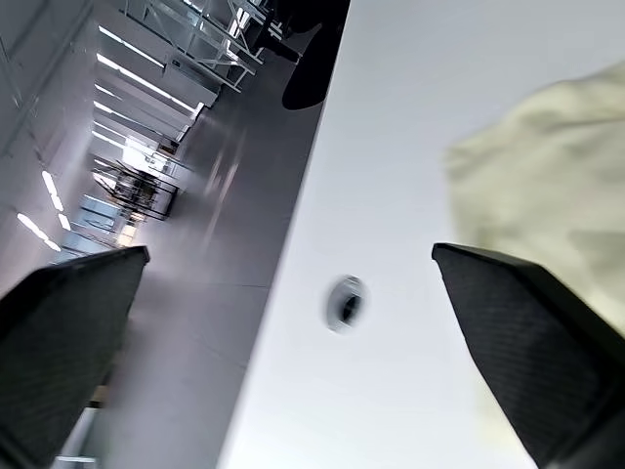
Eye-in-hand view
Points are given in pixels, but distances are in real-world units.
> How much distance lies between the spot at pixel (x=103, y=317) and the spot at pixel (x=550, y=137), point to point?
roughly 0.287 m
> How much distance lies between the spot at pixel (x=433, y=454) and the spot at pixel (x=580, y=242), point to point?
roughly 0.162 m
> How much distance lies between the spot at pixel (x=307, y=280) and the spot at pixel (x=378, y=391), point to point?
roughly 0.181 m
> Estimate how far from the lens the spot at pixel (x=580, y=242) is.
0.177 m.
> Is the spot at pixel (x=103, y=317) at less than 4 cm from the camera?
no
